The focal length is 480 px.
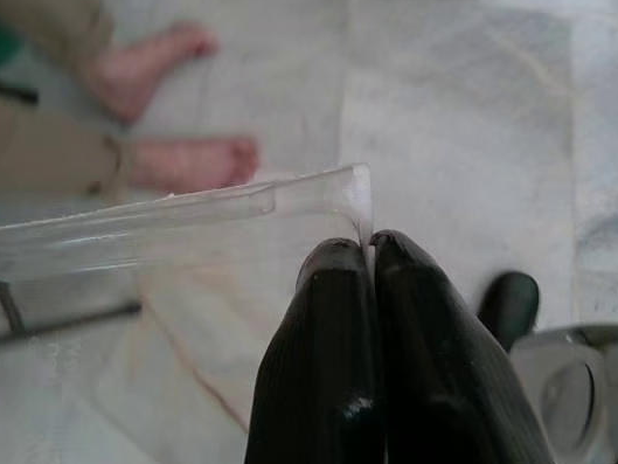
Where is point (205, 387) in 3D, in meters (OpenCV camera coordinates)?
(-0.154, 0.231, 0.721)

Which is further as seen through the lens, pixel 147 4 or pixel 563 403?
pixel 147 4

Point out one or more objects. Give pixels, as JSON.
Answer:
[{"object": "clear tray", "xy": [159, 226]}]

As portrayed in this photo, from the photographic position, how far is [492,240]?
638mm

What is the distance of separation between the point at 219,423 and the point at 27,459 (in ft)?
1.186

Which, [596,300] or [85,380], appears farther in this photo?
[85,380]

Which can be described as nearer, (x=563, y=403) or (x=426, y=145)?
(x=563, y=403)

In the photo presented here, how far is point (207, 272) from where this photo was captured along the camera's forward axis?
720mm

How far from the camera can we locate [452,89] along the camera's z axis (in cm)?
66.9

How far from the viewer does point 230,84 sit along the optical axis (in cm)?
74.5

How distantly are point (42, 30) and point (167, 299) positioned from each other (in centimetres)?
39.1

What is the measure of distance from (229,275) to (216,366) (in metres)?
0.135

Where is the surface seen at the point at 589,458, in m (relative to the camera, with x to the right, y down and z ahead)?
(0.160, 0.129, 0.267)

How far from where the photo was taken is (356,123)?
27.32 inches

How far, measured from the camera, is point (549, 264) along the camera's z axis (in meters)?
0.617

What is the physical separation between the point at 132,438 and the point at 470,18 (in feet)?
2.673

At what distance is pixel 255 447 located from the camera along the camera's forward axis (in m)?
0.061

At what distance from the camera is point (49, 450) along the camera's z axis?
805 mm
